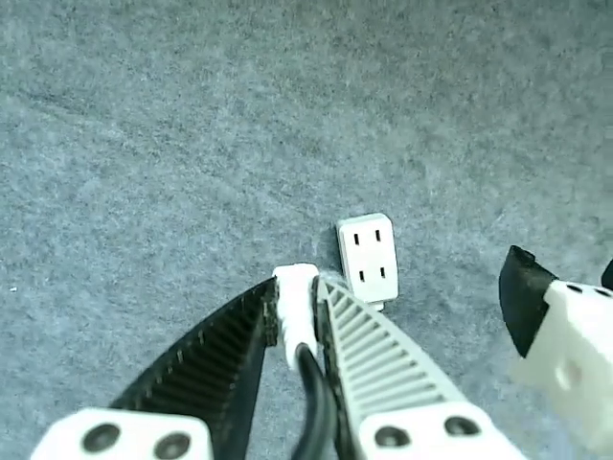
Operator: Looking at this photo, what's the depth of the white outlet socket at (368, 256) (cm)?
Robot: Close to 24.6 centimeters.
Operator: Work out how much farther the point at (592, 74) lies from the camera than the point at (192, 343) does. Measure in cm.
Robot: Approximately 15.4 centimeters.
Operator: hey which is further back, the white two-prong plug at (295, 321) or the point at (200, 413)
Robot: That would be the white two-prong plug at (295, 321).
Operator: Is the point at (214, 327) out past 4 centimeters from the camera?
Robot: Yes
